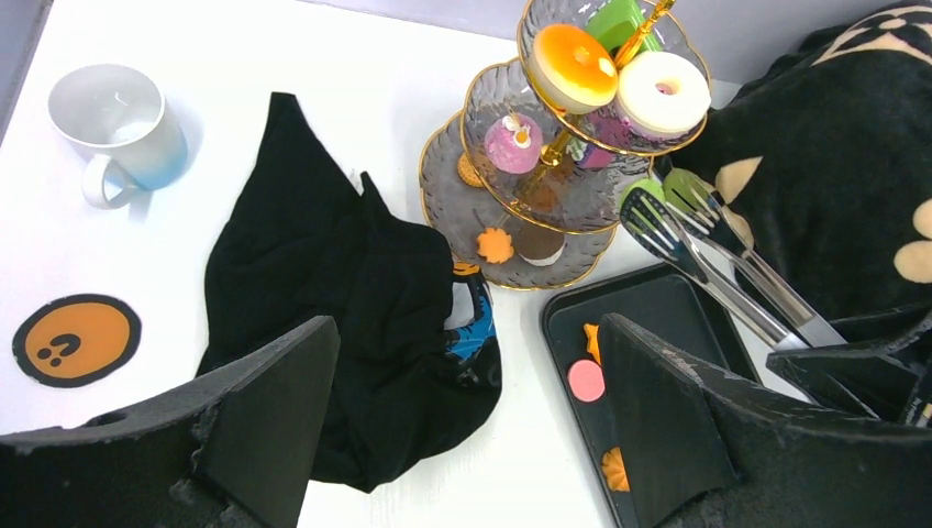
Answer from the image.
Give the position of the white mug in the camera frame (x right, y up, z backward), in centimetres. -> [-34.0, 13.7, -44.5]
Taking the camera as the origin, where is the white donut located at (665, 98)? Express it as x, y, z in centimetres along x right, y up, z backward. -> [13.6, 11.9, -33.6]
